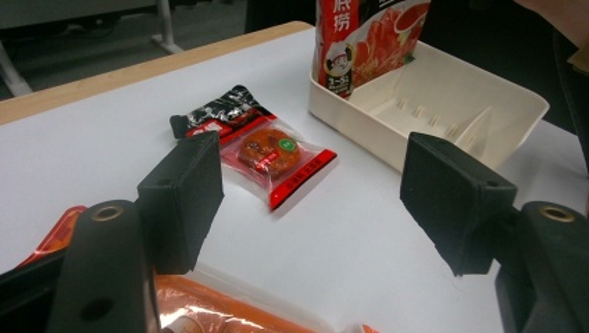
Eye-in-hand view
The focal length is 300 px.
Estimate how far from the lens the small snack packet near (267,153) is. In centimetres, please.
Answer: 30.0 centimetres or so.
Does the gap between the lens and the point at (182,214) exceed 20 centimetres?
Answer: No
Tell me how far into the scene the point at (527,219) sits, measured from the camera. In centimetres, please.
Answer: 6.7 centimetres or so.
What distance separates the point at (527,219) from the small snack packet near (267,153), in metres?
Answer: 0.247 metres or so.
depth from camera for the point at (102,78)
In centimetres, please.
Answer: About 40.7 centimetres.
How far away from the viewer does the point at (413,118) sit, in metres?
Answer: Somewhere near 0.417 metres.
